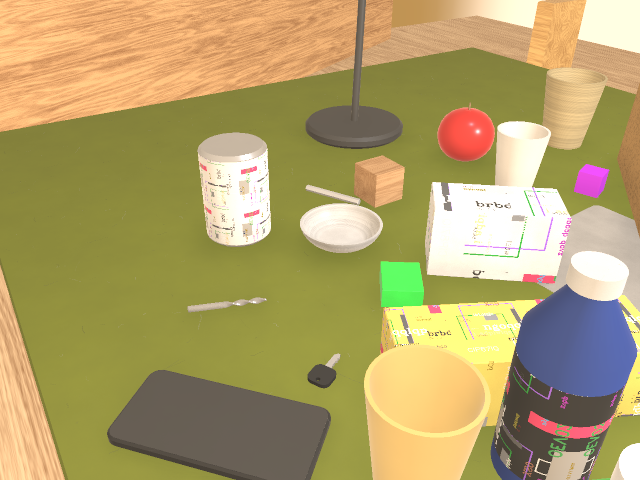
**Please tell me whether the phone at (x=221, y=428) or the cube at (x=378, y=181) is farther from the camera.**
The more distant is the cube.

**Please tell me whether point (x=587, y=433) or point (x=230, y=460) is farther from the camera.**
The more distant is point (x=230, y=460).

**Please tell me whether point (x=431, y=269) or point (x=369, y=408) is farther from the camera.**
The more distant is point (x=431, y=269).

